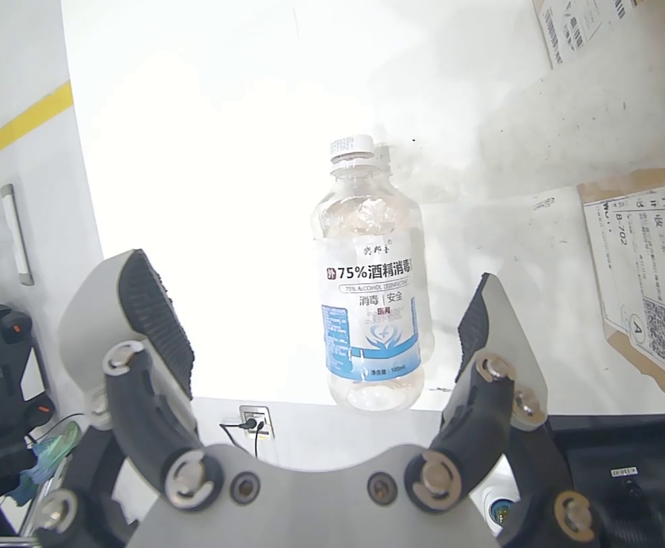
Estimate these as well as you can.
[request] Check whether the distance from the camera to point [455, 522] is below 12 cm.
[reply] yes
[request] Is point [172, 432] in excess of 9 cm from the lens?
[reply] no
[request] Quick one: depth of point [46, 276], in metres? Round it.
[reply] Around 1.32 m.
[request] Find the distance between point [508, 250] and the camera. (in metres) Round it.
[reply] Close to 0.22 m.
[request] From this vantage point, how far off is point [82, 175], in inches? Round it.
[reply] Approximately 45 in.
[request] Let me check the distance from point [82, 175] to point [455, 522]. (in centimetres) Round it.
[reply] The distance is about 152 cm.
